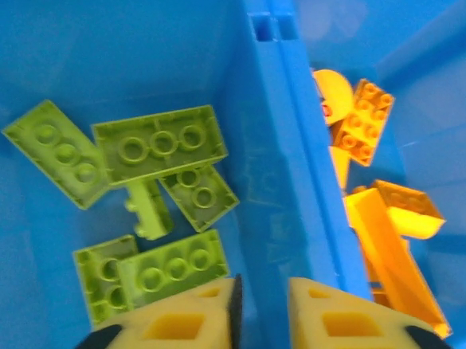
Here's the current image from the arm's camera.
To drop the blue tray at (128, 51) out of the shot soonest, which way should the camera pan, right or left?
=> right
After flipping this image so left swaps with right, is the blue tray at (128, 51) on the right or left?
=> right
